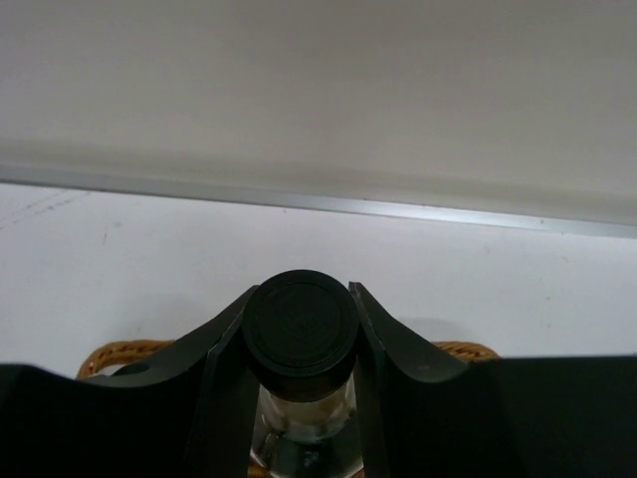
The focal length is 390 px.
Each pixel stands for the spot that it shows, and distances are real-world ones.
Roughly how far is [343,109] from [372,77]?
4.8 centimetres

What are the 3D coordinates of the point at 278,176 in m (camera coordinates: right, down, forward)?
(-0.055, -0.086, 0.511)

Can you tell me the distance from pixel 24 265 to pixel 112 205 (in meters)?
0.124

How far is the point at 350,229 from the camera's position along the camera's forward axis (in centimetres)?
48.5

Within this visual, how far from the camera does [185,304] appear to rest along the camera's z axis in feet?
1.465

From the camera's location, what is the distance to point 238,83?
365 mm

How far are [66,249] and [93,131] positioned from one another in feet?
0.488

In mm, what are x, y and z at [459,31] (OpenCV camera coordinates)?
(104, -158, 290)

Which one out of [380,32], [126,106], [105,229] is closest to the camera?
[380,32]

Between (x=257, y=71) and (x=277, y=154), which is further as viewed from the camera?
(x=277, y=154)

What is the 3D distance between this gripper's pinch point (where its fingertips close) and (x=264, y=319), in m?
0.045

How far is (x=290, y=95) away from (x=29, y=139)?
14.47 inches

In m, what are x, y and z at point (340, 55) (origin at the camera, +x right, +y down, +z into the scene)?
(0.017, -0.155, 0.324)

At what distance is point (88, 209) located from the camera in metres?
0.508

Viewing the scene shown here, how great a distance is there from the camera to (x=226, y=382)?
0.086 metres

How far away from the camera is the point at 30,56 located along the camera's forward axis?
1.202ft

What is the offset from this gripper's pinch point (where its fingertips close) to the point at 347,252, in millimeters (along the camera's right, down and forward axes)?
(38, -7, 321)

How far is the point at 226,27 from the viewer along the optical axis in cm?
31.2

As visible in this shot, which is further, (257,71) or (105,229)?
(105,229)

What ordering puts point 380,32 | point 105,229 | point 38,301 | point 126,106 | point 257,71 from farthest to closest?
point 105,229 > point 38,301 > point 126,106 > point 257,71 > point 380,32

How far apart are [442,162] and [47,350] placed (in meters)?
0.487

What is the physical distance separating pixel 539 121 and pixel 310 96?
21.7cm

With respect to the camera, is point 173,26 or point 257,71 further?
point 257,71

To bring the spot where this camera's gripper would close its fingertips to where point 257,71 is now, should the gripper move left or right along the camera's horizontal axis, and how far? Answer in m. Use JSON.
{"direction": "left", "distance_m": 0.052}

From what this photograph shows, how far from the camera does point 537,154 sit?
406 mm

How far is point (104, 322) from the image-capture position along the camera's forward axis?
0.440 meters

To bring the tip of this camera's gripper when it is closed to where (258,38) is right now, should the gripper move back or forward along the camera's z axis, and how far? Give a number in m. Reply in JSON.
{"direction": "forward", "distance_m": 0.169}
